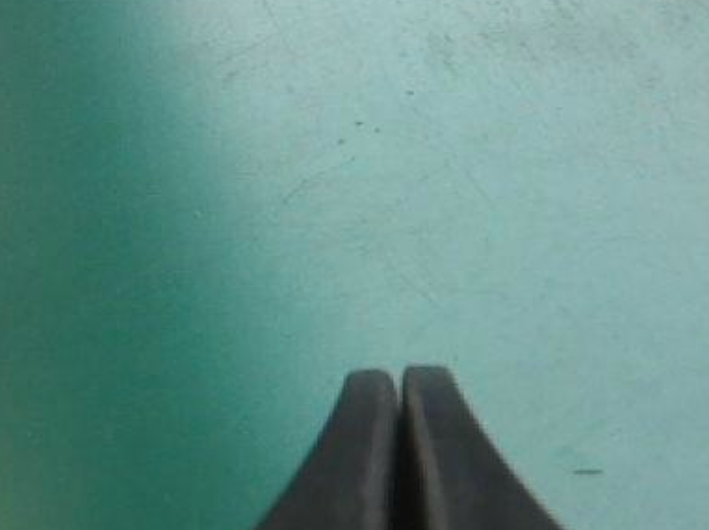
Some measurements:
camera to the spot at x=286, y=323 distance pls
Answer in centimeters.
34.1 centimeters
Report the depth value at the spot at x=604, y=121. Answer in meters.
0.377 meters
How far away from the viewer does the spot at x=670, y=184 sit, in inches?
13.7 inches
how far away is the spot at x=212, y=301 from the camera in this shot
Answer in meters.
0.354 meters
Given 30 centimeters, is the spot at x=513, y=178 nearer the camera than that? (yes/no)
no
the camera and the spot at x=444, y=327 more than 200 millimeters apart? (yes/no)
yes
